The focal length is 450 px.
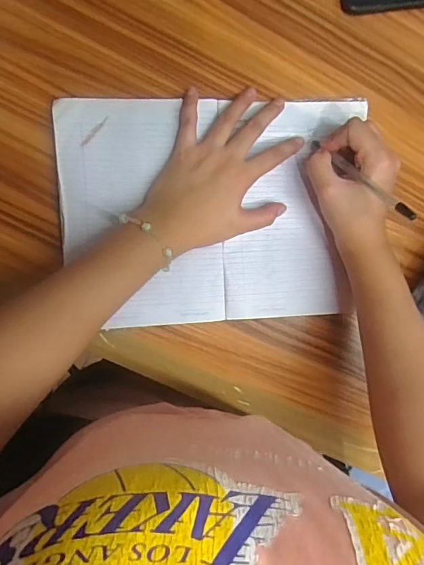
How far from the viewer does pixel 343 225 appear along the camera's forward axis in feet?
1.273

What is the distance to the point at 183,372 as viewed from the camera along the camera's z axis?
435 mm

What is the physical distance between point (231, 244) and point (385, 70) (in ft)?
0.738

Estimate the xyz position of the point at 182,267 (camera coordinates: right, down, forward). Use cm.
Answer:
(-2.7, -1.4, 41.5)

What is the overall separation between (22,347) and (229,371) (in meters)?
0.215

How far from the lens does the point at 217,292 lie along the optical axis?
423 millimetres

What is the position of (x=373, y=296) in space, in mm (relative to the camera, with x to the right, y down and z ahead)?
(136, 12, 378)

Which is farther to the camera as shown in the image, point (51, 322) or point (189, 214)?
point (189, 214)

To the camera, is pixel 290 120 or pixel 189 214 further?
pixel 290 120

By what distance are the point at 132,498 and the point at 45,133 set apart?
0.327 metres

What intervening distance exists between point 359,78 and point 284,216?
15.0 centimetres

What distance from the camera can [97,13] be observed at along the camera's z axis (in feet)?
1.283

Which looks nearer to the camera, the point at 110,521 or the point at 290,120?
the point at 110,521

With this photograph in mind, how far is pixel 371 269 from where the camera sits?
0.383 meters

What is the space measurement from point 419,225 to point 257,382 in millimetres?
224

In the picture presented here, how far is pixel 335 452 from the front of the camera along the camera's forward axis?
46.0 cm

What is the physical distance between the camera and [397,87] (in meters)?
0.438

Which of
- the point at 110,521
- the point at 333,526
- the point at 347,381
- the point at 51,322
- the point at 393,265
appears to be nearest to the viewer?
the point at 110,521

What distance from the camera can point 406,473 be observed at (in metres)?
0.326

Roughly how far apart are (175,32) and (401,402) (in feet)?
1.194

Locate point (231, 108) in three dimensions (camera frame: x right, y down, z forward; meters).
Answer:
(0.017, -0.155, 0.401)

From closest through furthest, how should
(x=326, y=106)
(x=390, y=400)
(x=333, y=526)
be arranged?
(x=333, y=526), (x=390, y=400), (x=326, y=106)

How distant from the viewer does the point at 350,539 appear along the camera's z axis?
18.2 cm
